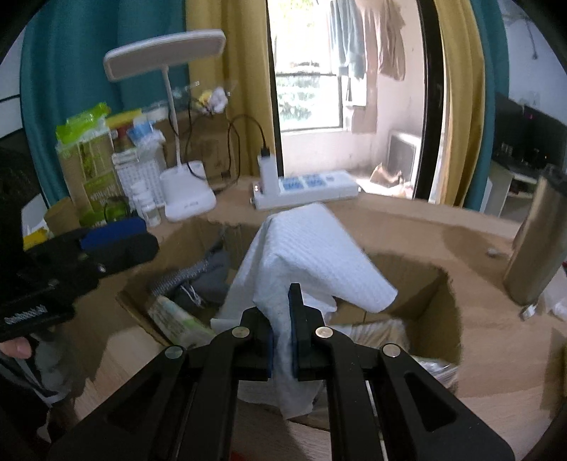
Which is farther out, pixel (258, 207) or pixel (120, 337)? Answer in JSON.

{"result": "pixel (258, 207)"}

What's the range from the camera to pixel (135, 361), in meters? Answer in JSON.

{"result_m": 0.157}

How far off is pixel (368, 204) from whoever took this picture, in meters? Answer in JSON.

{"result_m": 0.360}

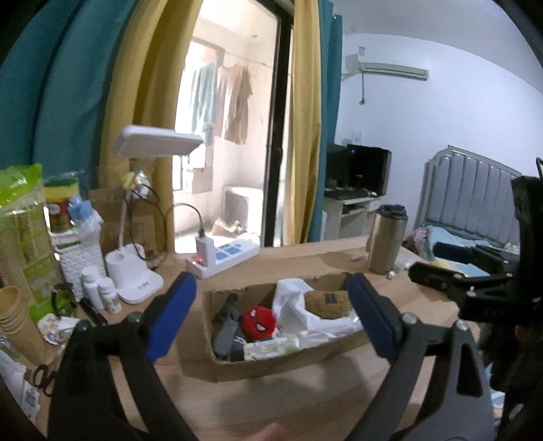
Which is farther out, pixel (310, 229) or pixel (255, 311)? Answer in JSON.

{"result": "pixel (310, 229)"}

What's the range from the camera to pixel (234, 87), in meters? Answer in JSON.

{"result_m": 1.513}

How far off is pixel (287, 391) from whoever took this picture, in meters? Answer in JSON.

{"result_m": 0.194}

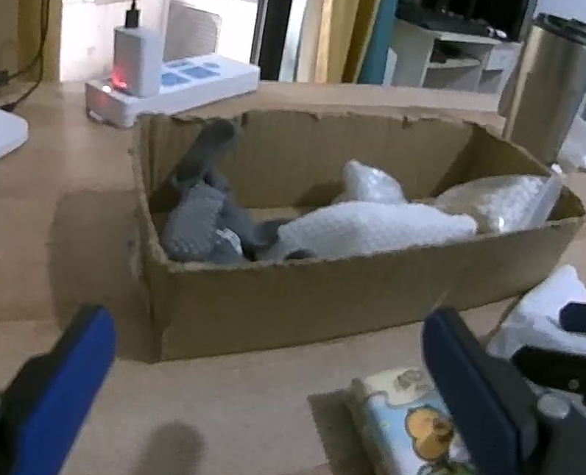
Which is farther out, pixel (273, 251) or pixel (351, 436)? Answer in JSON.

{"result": "pixel (273, 251)"}

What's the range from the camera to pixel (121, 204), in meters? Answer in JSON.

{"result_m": 0.283}

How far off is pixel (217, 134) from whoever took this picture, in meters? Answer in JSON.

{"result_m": 0.250}

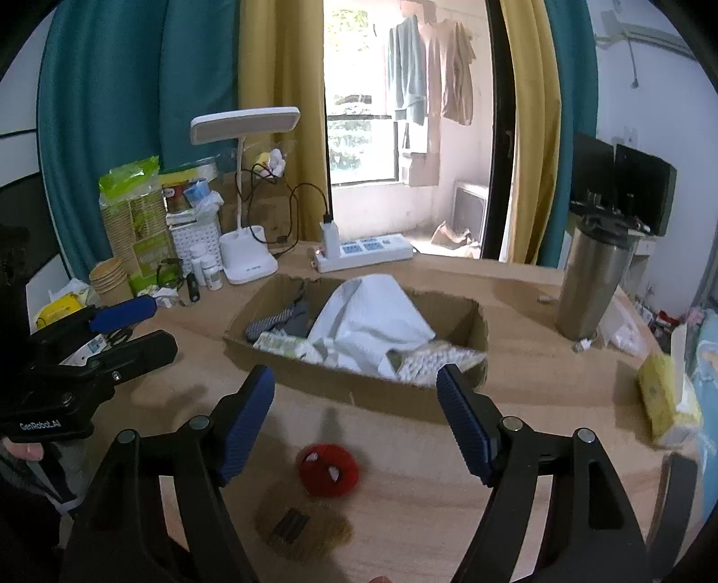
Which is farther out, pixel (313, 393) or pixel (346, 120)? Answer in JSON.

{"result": "pixel (346, 120)"}

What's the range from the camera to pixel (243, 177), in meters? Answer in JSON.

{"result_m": 0.465}

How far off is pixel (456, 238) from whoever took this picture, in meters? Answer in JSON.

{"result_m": 2.318}

